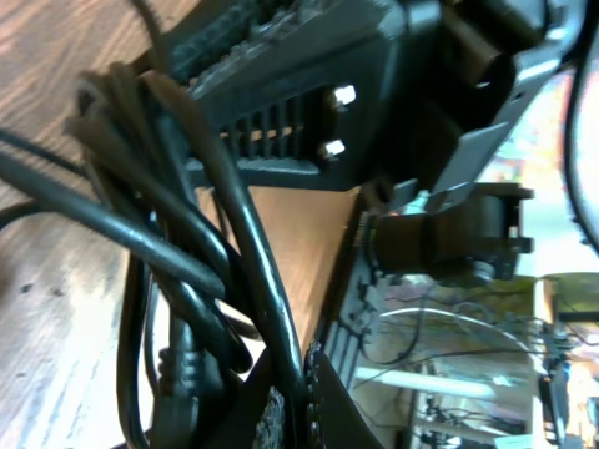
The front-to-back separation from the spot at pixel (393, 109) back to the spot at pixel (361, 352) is 30 cm.
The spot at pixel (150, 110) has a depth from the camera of 9 cm.
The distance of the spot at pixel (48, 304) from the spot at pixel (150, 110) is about 18 cm.
